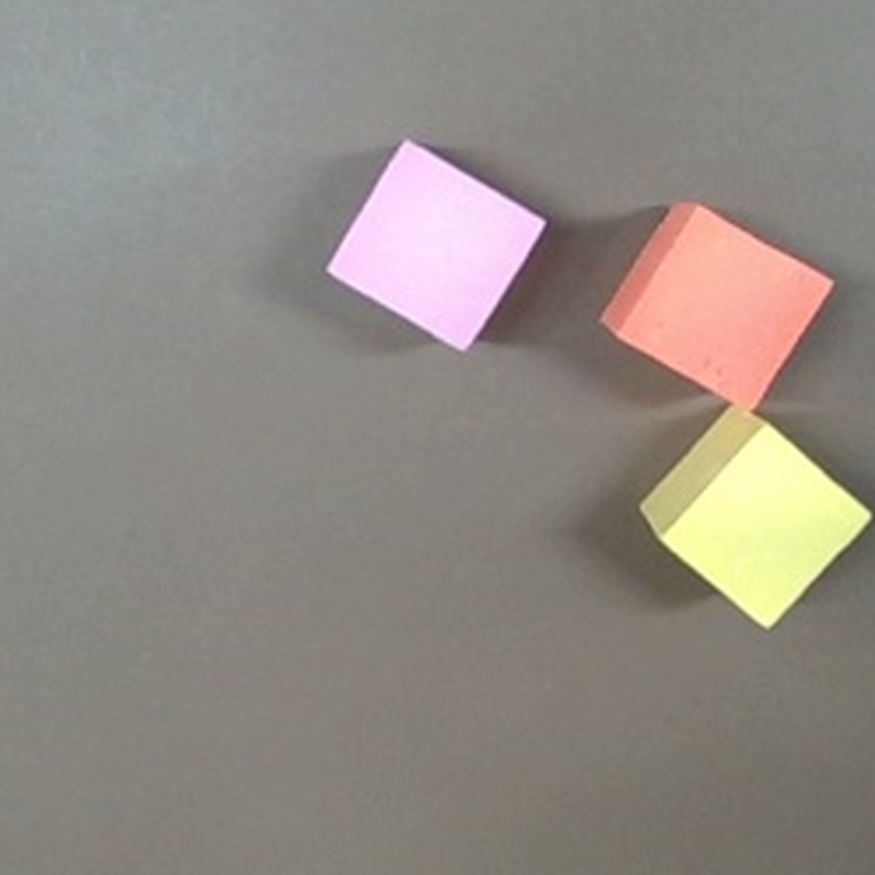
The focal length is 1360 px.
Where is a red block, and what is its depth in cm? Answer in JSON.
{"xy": [715, 302], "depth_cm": 52.6}
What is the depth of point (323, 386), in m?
0.596
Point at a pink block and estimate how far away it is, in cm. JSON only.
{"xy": [435, 250], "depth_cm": 52.4}
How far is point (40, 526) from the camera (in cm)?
61.0
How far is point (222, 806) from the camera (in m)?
0.634
